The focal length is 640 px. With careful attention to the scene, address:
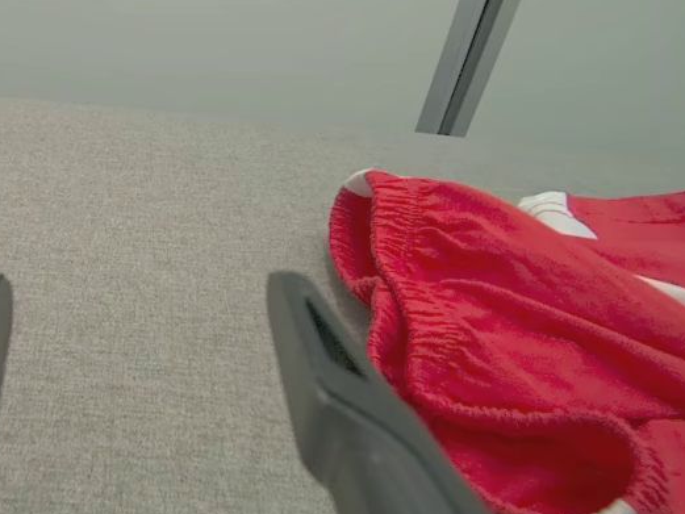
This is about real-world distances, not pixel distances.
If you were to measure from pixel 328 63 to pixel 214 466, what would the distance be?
0.612 meters

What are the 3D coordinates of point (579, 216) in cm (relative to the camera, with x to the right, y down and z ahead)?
(11.8, -2.2, 37.8)

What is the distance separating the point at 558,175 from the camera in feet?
1.512

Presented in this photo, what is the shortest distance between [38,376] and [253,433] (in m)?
0.076

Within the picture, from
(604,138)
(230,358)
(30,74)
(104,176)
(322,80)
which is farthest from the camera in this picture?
(604,138)

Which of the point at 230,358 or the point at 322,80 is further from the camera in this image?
the point at 322,80

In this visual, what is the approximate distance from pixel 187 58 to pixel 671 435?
23.72 inches

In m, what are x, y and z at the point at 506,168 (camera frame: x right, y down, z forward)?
(0.100, -0.057, 0.452)

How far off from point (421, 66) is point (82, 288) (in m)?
0.602

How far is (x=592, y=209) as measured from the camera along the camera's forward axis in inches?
15.29

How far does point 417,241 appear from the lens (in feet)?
0.859

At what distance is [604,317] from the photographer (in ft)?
0.827

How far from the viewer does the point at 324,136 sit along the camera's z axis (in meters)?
0.449

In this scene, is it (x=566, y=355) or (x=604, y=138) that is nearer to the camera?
(x=566, y=355)

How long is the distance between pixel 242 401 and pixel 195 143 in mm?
219

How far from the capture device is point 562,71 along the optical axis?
823 mm

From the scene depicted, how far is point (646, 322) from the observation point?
0.251 m

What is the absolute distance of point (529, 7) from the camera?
0.770m

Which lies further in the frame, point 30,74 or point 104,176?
point 30,74

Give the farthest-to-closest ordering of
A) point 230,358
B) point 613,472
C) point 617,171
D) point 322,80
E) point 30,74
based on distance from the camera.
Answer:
point 322,80, point 30,74, point 617,171, point 230,358, point 613,472

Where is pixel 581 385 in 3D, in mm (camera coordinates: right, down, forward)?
(77, 43, 243)

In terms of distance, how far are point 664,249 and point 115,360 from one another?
0.776 feet

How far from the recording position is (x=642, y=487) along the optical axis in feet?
0.618
